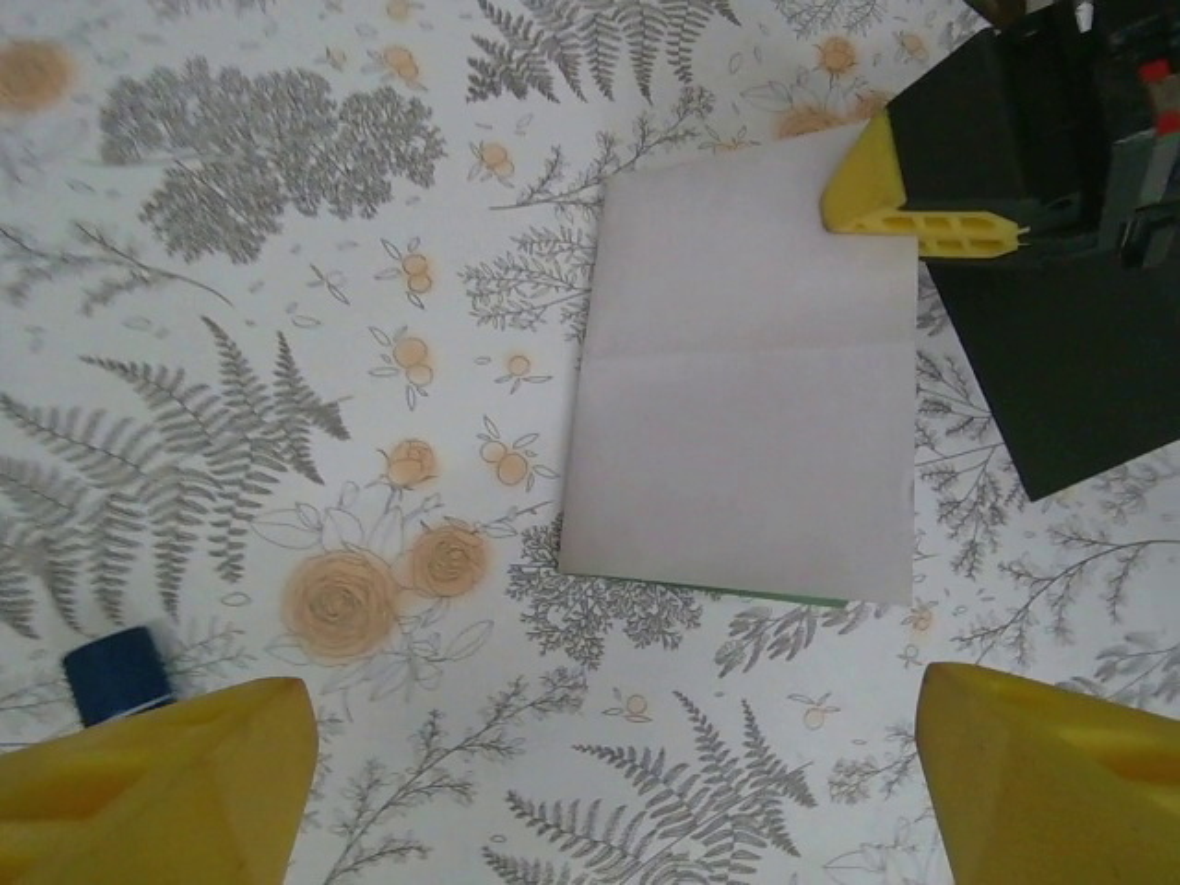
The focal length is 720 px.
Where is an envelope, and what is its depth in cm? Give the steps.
Pixel: (743, 441)
Opposite edges: (734, 590), (764, 147)
Apparent size = sqrt((764 - 734)**2 + (590 - 147)**2) = 444 px
True size ~ 17.0 cm
Distance from the camera = focal length * true size / apparent size = 720 * 17.0 / 444 = 27.6 cm
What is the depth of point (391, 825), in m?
0.250
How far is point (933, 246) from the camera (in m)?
0.243
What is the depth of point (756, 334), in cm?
25.9
